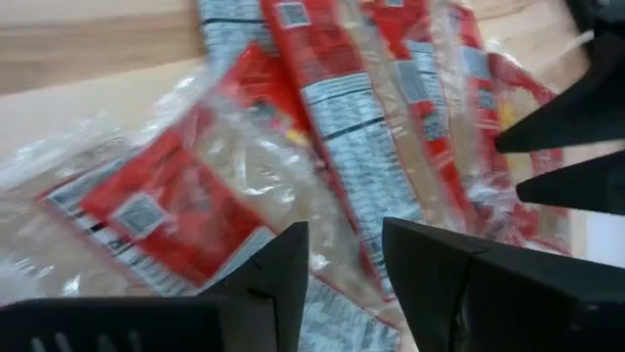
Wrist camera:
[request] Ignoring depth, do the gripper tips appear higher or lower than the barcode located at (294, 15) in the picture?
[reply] The gripper tips are lower in the picture.
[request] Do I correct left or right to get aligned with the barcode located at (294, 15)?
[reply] To center on the barcode located at (294, 15), the arm must translate left.
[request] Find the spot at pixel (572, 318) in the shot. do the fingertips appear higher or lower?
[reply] The fingertips are higher in the shot.
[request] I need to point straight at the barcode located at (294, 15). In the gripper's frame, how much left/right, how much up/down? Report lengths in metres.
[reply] To center the barcode located at (294, 15) on the tool axis, the gripper moves 0.021 m left and 0.079 m up.
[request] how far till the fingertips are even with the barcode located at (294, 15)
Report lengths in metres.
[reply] In the pointing direction, the distance still to close between the jaws and the barcode located at (294, 15) is 0.079 m.
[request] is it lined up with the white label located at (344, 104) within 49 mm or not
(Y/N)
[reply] Y
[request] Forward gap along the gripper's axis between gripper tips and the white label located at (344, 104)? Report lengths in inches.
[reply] Counting only the direction the gripper points, the white label located at (344, 104) is ahead of the jaw tips by 2.7 in.
